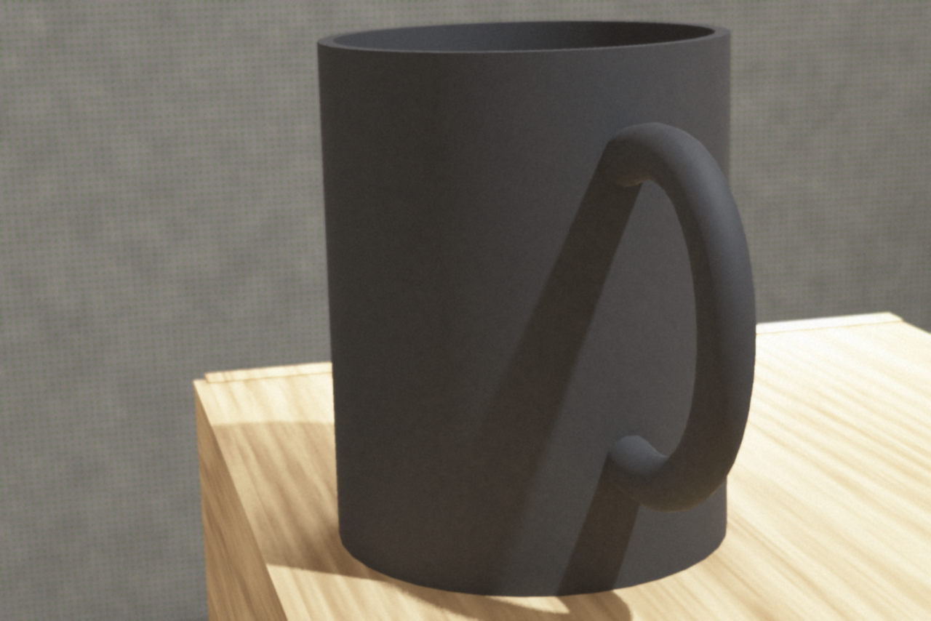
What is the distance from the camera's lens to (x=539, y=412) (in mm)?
318

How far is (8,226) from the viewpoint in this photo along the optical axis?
2.74 meters

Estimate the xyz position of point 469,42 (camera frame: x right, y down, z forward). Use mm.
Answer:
(1, -58, 378)

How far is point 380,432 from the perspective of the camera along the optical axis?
33.2 cm

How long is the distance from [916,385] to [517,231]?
18.8 cm

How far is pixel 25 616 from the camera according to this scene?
2880mm

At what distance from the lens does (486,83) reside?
0.31 meters

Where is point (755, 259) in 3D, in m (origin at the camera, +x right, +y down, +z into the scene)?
(0.507, -0.090, 3.069)

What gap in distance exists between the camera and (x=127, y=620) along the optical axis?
292.5 cm

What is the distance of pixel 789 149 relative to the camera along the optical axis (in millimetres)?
3041

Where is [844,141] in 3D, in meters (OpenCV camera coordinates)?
(0.662, -0.295, 3.063)

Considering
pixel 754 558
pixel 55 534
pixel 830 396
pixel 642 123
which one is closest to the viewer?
pixel 642 123

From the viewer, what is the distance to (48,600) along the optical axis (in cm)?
288.4

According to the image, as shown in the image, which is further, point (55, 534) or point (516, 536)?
point (55, 534)

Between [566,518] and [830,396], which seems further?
[830,396]

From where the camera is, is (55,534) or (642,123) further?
(55,534)

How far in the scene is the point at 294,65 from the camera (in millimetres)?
2797

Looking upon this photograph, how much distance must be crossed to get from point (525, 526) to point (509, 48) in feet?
0.37

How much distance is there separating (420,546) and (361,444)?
0.075 feet

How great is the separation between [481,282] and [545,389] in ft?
0.07

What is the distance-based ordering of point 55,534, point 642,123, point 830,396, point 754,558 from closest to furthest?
point 642,123, point 754,558, point 830,396, point 55,534

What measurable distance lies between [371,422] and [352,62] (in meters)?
0.07

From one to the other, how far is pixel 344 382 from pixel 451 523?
3.6cm
